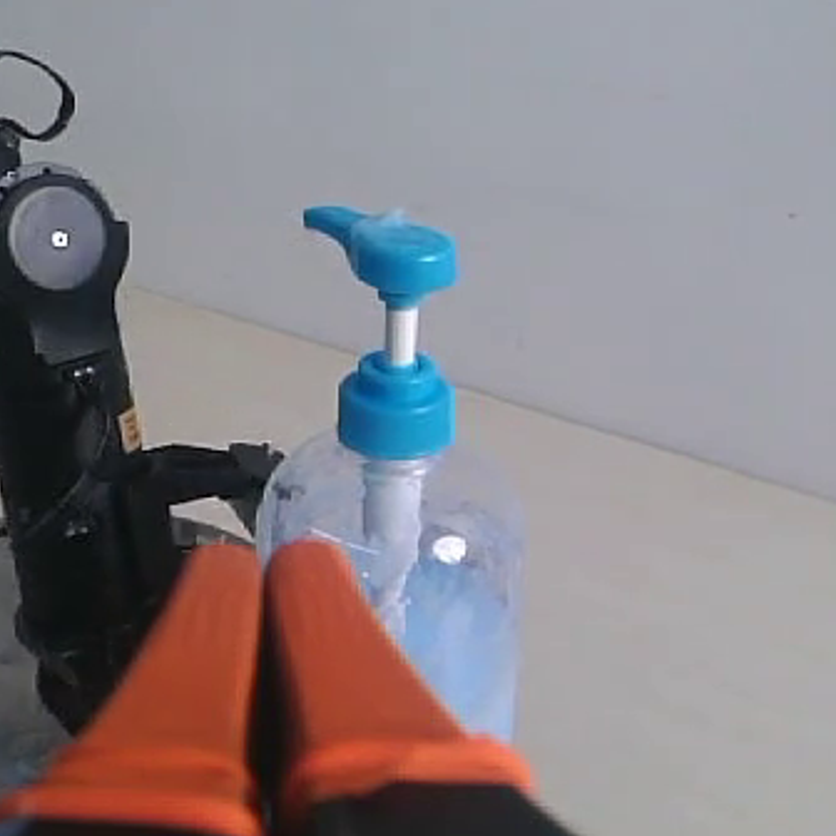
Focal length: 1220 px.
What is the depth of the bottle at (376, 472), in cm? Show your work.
Actual span ≈ 7.5 cm
Edges: (276, 469), (497, 476)
Span in pixels = √((497 - 276)² + (476 - 469)²) = 221 px
Distance = focal length × actual span / span in pixels = 1220 × 7.5 / 221 = 41.4 cm
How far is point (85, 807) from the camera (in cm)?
7.4
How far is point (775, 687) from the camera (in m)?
0.57
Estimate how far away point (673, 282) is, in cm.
74.2
